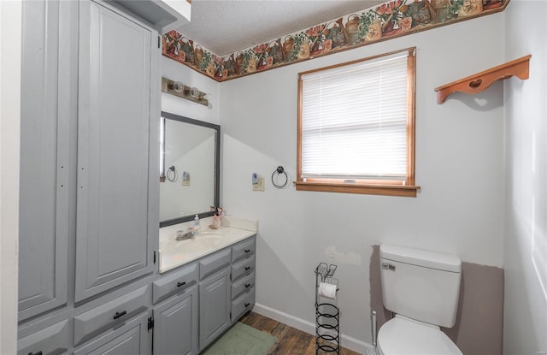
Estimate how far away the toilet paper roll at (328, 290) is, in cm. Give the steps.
Edges: (318, 288), (336, 292)
Physical span ≈ 14.3 cm
Apparent span = √((336 − 318)² + (292 − 288)²) = 18 px
Focal length ≈ 240 px
Distance = focal length × physical span ÷ apparent span = 240 × 14.3 ÷ 18 = 190.7 cm
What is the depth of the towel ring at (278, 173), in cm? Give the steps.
Edges: (280, 165), (279, 189)
Physical span ≈ 22.2 cm
Apparent span = √((280 − 279)² + (189 − 165)²) = 24 px
Distance = focal length × physical span ÷ apparent span = 240 × 22.2 ÷ 24 = 222.0 cm
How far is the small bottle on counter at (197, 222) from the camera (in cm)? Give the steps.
Edges: (197, 214), (196, 233)
Physical span ≈ 18.0 cm
Apparent span = √((197 − 196)² + (233 − 214)²) = 19 px
Distance = focal length × physical span ÷ apparent span = 240 × 18.0 ÷ 19 = 227.4 cm
